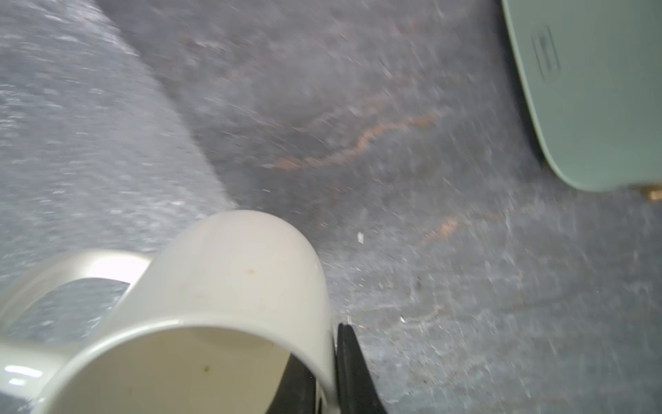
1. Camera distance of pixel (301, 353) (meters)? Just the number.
0.067
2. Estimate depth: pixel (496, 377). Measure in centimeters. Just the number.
22.0
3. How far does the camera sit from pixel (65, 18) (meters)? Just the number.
0.211
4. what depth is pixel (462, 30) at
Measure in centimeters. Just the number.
22.8
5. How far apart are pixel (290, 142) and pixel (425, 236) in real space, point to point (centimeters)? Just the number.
15.2
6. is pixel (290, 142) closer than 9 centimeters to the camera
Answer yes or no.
no
